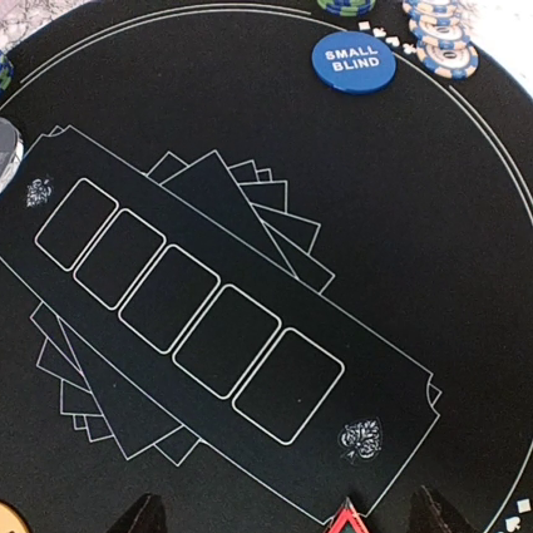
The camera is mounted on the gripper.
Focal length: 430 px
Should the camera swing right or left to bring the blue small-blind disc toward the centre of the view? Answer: right
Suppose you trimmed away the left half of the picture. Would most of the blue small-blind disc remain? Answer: yes
